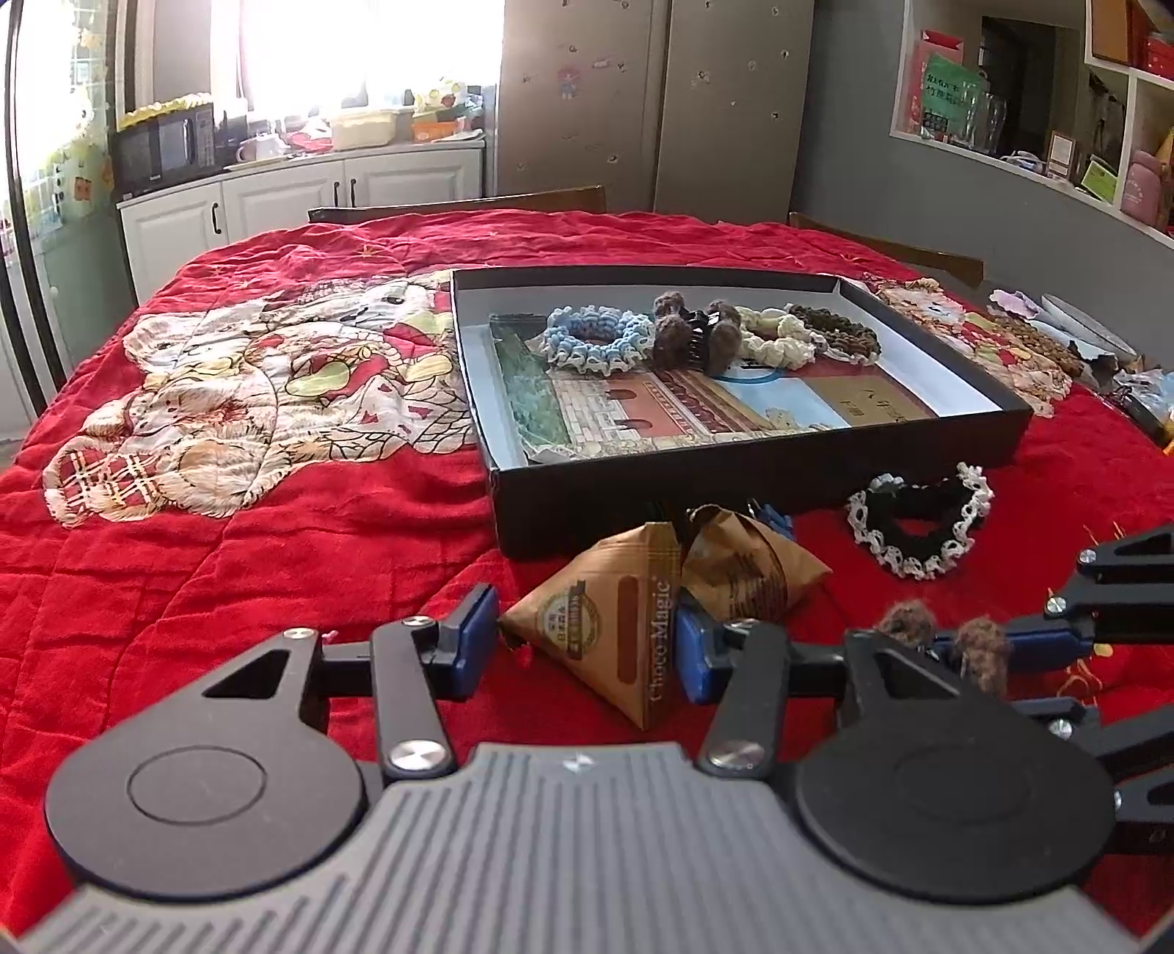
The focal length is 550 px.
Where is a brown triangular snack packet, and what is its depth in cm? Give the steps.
Pixel: (601, 614)
Edges: (575, 674), (674, 533)
Size in the image = sqrt((674 - 575)^2 + (674 - 533)^2) = 172 px
Actual size ≈ 4.7 cm
Depth = focal length * actual size / size in the image = 550 * 4.7 / 172 = 15.0 cm
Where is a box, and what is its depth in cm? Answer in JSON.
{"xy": [548, 508], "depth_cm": 18.3}
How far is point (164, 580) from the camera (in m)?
0.168
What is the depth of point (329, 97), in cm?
162.1
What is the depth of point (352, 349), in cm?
30.9
